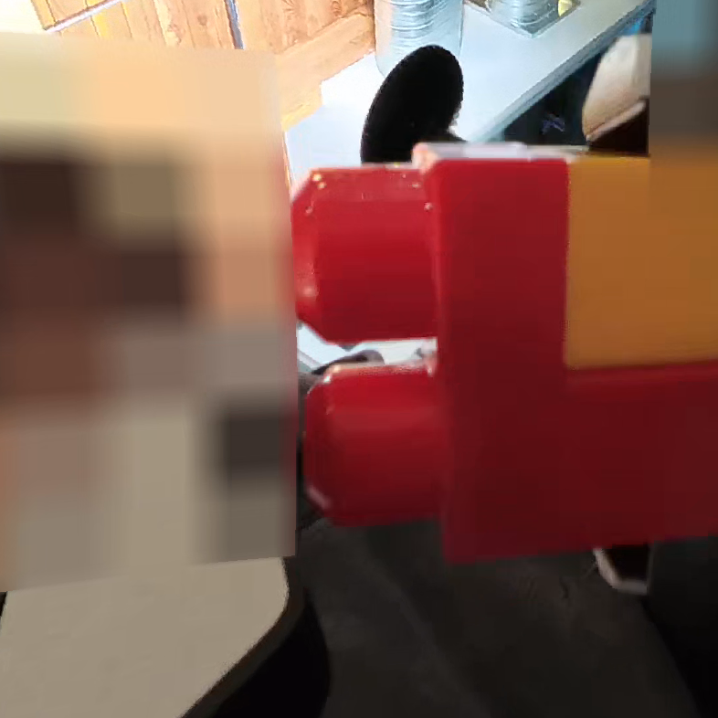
Between point x=47, y=657 and point x=372, y=263, which is at greater depth? point x=372, y=263
Between point x=59, y=703 and point x=470, y=219, which is at greater depth? point x=470, y=219
Between point x=624, y=276 and point x=591, y=5, which is at greater depth? point x=591, y=5
Distance, point x=470, y=219 to point x=372, y=263? [centimeters] Just the number. 1.5
